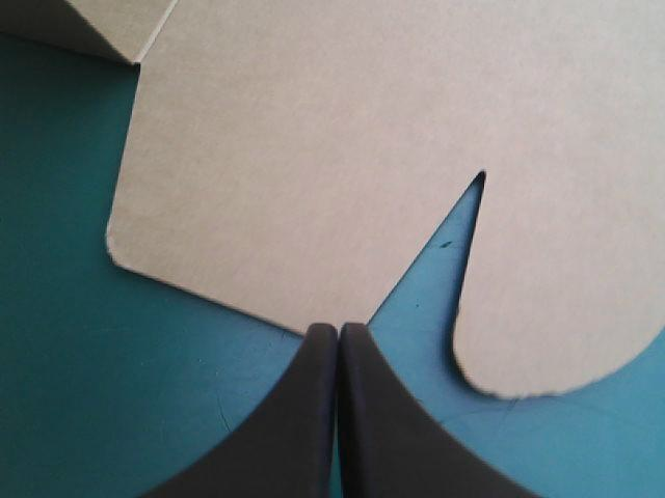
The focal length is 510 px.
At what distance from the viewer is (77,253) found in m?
0.230

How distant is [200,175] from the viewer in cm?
24.3

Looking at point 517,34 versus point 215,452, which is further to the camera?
point 517,34

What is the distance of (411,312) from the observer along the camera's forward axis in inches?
8.76

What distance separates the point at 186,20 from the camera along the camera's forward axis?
0.889 feet

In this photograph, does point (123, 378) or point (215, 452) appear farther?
point (123, 378)

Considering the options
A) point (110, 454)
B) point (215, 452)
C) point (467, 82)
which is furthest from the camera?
point (467, 82)

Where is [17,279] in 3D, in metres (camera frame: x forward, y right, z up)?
(0.225, -0.137, -0.024)

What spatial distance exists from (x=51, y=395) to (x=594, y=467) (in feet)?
0.716

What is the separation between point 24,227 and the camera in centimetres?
23.4

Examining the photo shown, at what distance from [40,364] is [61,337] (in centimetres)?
1.3

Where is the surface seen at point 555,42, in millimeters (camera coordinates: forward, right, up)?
(273, 118, 96)

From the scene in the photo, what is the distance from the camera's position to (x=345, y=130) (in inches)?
9.91

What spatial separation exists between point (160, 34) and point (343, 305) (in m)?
0.170

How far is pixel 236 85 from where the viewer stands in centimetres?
26.0

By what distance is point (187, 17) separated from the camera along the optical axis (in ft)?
0.891

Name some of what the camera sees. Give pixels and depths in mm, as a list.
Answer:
- lid (313, 156): 247 mm

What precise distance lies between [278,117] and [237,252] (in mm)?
72
